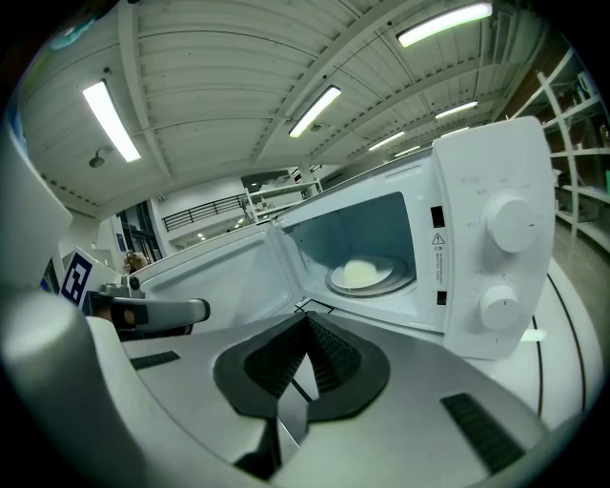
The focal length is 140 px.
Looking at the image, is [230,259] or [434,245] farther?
[230,259]

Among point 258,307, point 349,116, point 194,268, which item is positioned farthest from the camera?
point 349,116

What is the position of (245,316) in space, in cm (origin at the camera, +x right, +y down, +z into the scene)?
(-14.4, 17.4, 29.4)

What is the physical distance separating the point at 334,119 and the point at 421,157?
3.853m

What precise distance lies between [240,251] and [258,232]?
6.0 centimetres

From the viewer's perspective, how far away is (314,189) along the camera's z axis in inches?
168.80

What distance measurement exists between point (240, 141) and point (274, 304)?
3358mm

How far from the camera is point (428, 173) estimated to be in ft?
0.354

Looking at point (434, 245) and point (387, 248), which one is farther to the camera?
point (387, 248)

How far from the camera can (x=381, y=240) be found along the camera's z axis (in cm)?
40.4

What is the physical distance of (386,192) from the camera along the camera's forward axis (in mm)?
147

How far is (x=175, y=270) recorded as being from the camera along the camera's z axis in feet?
0.697

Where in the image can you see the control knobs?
[511,224]

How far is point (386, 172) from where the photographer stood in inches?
5.41

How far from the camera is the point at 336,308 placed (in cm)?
32.1

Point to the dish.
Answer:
[360, 274]

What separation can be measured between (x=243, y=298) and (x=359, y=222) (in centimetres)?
40.2

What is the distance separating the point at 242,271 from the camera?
0.997ft

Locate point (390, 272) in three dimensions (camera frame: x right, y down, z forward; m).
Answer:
(0.180, 0.066, 0.284)
